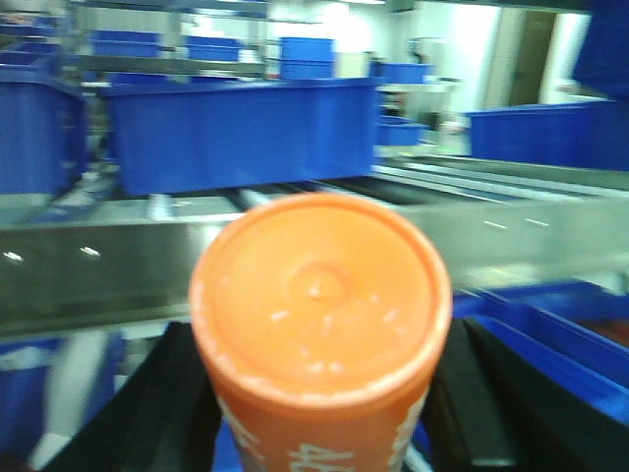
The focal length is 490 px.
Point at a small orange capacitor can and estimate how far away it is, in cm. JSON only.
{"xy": [319, 296], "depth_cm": 8.5}
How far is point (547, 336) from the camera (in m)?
1.072
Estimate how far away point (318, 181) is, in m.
0.885
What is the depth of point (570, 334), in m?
1.041
